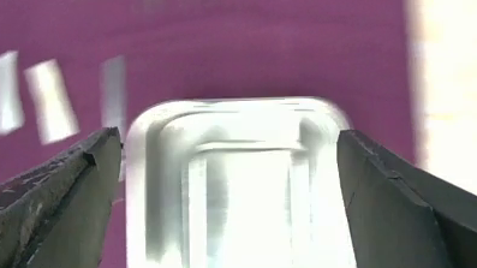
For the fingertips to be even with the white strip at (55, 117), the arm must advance 16.4 centimetres.
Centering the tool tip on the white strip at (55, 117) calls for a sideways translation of 16.3 centimetres left.
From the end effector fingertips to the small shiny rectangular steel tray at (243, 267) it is 26.2 centimetres.
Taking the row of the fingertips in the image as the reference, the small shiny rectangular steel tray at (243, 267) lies below it.
